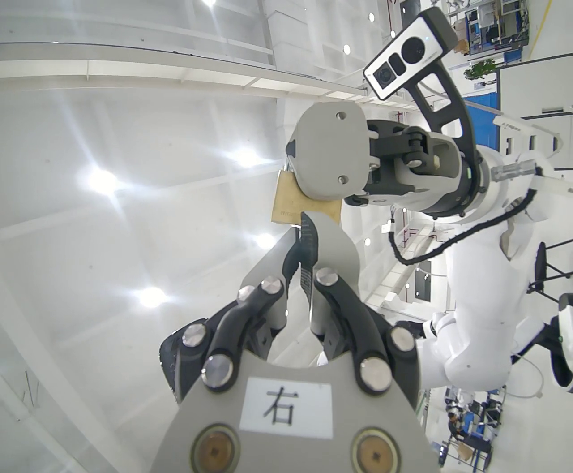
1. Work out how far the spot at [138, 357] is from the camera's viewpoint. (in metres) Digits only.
2.42
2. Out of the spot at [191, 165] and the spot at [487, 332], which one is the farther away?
spot at [191, 165]
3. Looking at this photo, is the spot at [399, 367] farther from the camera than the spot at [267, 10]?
Nope.
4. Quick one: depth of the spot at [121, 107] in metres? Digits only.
2.16
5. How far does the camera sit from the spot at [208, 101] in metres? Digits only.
2.75
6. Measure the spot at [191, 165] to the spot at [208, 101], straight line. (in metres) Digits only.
0.89
